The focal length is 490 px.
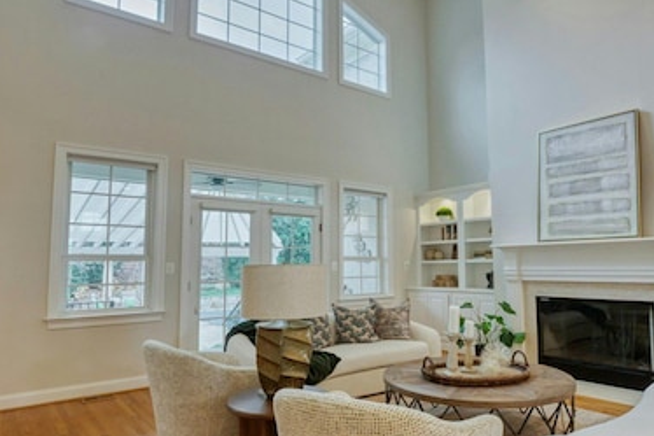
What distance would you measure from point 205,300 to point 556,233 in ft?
12.4

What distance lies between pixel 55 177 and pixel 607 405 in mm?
5341

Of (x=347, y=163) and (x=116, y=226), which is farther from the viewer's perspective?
(x=347, y=163)

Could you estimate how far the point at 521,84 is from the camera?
523cm

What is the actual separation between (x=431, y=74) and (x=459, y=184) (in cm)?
197

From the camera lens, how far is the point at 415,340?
498 centimetres

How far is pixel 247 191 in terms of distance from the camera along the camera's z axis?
590 centimetres

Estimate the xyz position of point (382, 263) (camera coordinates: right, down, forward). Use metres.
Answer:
(0.83, 0.65, 7.13)

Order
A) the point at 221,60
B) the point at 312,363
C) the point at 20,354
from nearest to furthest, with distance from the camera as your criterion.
the point at 312,363 → the point at 20,354 → the point at 221,60

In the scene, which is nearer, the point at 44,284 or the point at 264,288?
the point at 264,288

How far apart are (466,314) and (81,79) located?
420cm

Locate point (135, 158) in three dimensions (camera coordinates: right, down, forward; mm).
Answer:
(-1904, -607, 5076)

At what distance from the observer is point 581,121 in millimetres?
4657

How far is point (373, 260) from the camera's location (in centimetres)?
704

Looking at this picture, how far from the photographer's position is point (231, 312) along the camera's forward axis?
5710 millimetres

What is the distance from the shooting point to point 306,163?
6.31 metres

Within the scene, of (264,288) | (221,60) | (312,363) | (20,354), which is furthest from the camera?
(221,60)

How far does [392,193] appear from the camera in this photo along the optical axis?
7157mm

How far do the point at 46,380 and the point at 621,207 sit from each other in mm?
5372

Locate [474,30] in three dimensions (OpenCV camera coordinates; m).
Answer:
(2.21, -2.78, 7.03)

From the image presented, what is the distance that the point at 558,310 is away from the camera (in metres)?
4.87

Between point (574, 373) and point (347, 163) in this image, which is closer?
point (574, 373)

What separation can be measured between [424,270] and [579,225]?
122 inches
